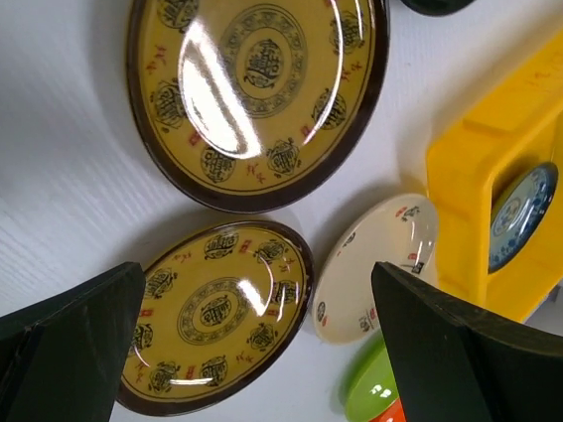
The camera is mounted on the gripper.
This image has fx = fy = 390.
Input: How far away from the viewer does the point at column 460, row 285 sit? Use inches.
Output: 15.9 in
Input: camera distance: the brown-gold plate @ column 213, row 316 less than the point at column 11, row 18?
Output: no
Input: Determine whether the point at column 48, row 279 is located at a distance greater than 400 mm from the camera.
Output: no
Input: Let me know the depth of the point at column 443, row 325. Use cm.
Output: 9.0 cm
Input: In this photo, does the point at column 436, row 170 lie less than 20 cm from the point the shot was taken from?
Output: no
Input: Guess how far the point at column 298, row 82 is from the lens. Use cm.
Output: 21.6 cm
